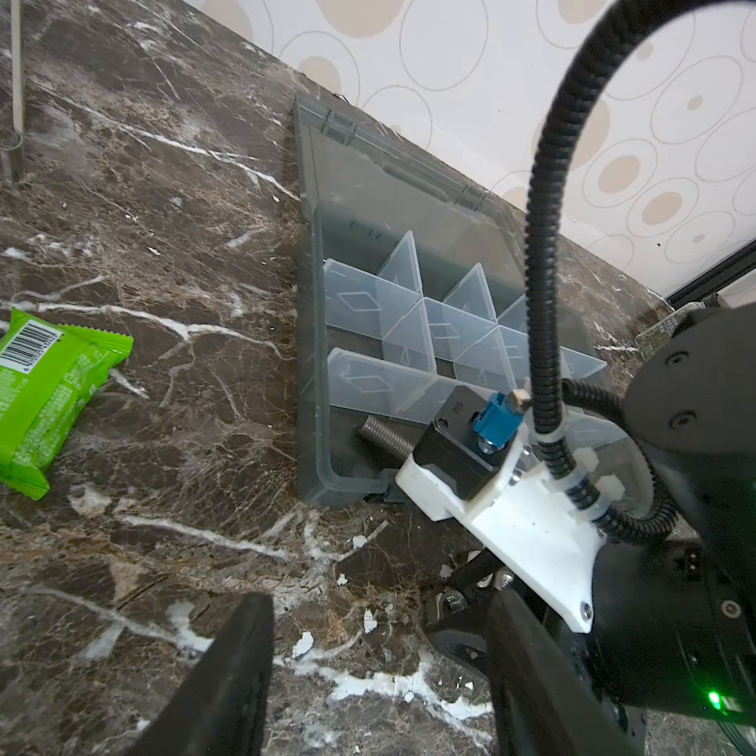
Which way should the gripper move sideways to line up with the green snack packet seen at (2, 429), left or right? Answer: Left
Advancing 170 millimeters: do the gripper fingertips stop short of the green snack packet seen at (2, 429)? Answer: No
